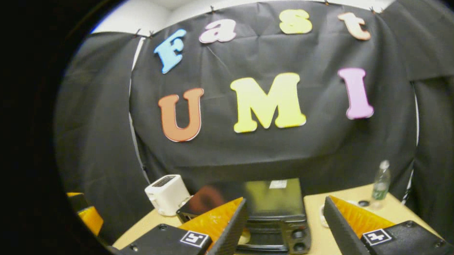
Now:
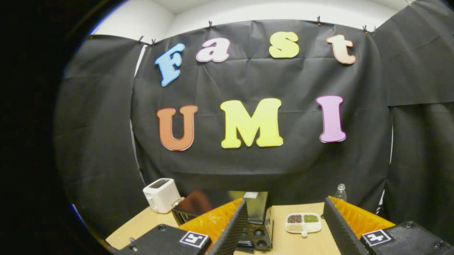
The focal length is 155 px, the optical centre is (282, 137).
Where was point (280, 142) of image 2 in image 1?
[302, 121]
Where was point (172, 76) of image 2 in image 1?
[174, 61]
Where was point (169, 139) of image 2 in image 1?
[173, 129]
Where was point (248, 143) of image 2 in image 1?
[265, 124]
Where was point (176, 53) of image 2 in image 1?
[177, 39]
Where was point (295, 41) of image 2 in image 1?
[306, 18]
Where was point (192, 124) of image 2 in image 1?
[198, 109]
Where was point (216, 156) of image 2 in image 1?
[229, 143]
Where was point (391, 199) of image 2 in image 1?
[421, 179]
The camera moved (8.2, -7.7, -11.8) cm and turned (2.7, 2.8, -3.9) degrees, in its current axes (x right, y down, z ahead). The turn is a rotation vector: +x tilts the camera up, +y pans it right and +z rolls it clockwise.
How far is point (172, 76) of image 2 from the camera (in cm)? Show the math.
Same point in image 1: (174, 61)
Lens distortion: too large to triangulate
Depth ≈ 76.4 cm
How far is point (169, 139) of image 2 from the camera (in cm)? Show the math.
Same point in image 1: (173, 129)
Lens distortion: too large to triangulate
Depth ≈ 80.1 cm
